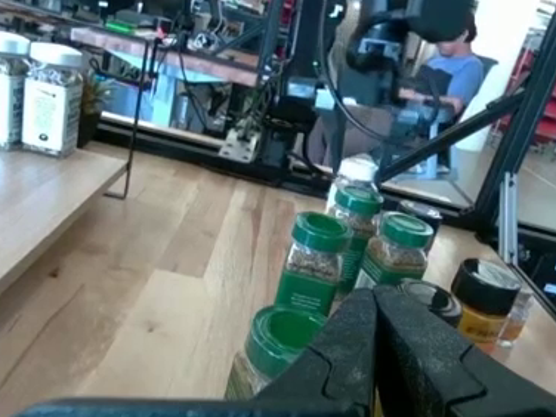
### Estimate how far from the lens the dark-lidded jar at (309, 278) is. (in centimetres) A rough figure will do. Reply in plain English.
The dark-lidded jar at (309, 278) appears at a camera distance of 35 centimetres.

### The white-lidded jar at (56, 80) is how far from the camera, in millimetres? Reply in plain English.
The depth of the white-lidded jar at (56, 80) is 471 millimetres.

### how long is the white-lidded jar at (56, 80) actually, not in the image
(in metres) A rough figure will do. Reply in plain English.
The overall length of the white-lidded jar at (56, 80) works out to 0.11 metres.

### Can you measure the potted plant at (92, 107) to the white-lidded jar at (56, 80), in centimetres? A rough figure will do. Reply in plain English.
Going straight from the potted plant at (92, 107) to the white-lidded jar at (56, 80) covers 19 centimetres.

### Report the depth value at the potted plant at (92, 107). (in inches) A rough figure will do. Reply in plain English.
The estimated depth of the potted plant at (92, 107) from the camera is 26 inches.

